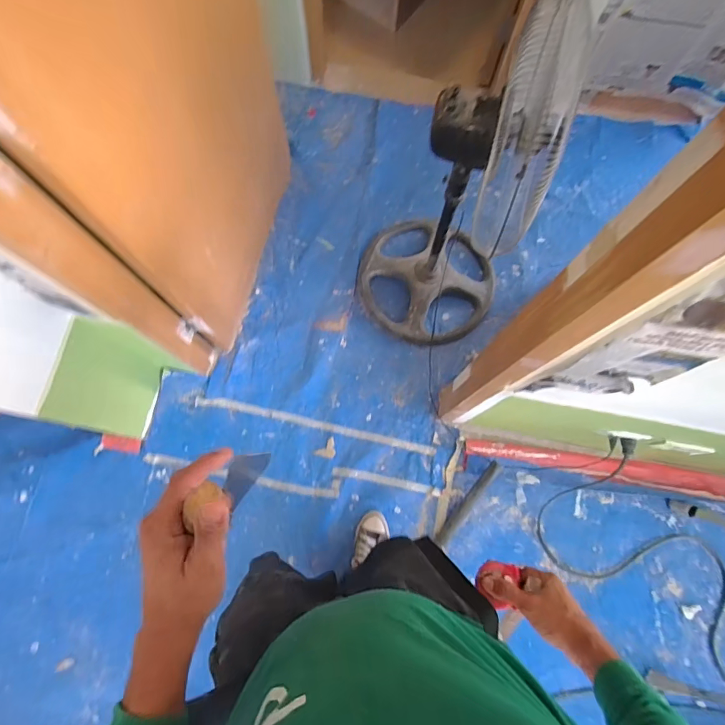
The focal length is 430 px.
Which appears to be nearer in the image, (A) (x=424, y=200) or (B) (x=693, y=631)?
(B) (x=693, y=631)

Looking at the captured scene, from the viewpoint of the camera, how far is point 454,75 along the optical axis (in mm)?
1748

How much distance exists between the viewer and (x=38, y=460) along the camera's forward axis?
4.377 ft

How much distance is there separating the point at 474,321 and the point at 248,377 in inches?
30.85

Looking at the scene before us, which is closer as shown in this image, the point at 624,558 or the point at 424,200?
the point at 624,558

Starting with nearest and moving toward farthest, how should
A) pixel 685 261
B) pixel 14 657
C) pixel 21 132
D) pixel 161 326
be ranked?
pixel 685 261, pixel 21 132, pixel 161 326, pixel 14 657

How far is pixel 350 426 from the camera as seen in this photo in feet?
4.61

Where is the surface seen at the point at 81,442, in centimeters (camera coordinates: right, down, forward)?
(-89.2, 25.3, 135.3)

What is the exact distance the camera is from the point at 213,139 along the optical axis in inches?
39.15

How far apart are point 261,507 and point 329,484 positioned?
22.1 cm

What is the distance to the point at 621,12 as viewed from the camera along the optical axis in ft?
4.54

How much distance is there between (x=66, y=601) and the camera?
128.0cm

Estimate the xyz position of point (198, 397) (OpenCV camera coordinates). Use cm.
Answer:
(-54.4, 11.6, 142.1)

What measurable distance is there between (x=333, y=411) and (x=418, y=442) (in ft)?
0.96

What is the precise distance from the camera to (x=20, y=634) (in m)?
1.23

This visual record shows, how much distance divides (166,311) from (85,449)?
0.63m

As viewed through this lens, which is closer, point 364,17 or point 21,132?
point 21,132

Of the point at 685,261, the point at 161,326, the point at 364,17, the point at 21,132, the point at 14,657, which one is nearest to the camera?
the point at 685,261

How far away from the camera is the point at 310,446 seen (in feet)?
4.57

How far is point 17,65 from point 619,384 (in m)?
0.96

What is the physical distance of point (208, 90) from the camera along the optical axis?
0.92 metres

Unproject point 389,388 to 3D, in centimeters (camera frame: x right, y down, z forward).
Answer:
(9.0, 8.6, 146.4)

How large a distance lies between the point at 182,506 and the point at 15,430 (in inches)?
55.98
